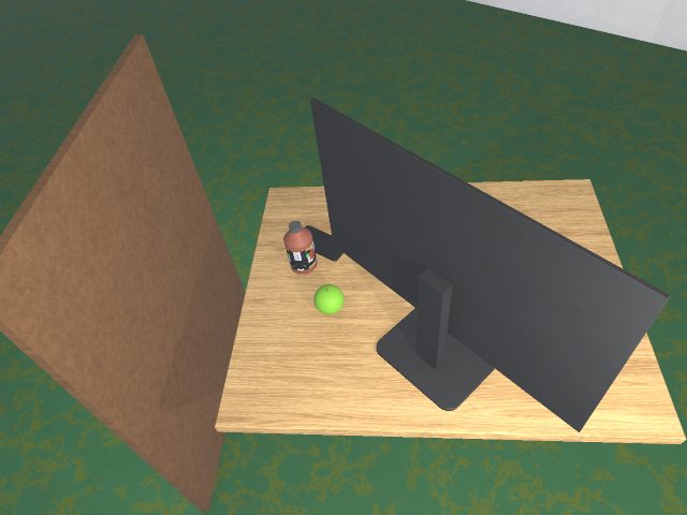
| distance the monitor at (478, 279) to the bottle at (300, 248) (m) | 0.512 |
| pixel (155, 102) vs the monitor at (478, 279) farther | pixel (155, 102) |
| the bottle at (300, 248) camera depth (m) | 1.213 |
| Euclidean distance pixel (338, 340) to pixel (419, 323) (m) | 0.225 |
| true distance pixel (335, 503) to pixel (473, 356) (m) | 0.756 |
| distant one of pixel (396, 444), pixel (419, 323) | pixel (396, 444) |
